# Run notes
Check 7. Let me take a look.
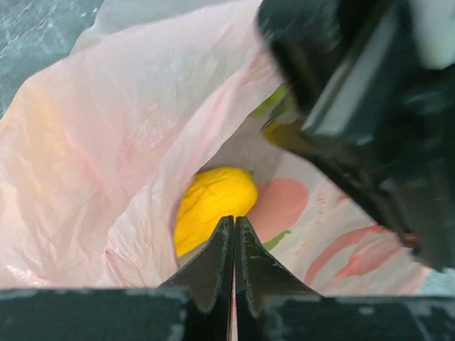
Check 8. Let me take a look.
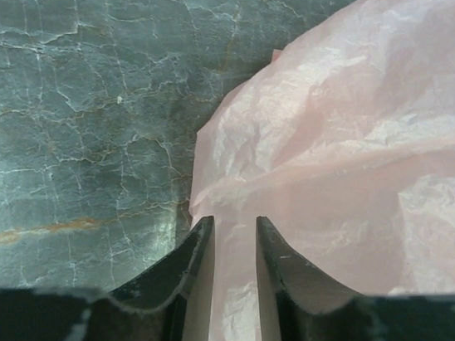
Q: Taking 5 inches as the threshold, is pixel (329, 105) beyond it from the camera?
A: yes
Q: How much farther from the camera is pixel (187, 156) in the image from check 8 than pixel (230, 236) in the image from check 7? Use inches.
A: 3.2
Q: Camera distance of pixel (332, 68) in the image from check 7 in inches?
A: 2.4
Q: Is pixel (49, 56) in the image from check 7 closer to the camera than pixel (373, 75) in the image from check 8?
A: no
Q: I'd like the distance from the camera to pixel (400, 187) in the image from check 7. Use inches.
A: 2.8
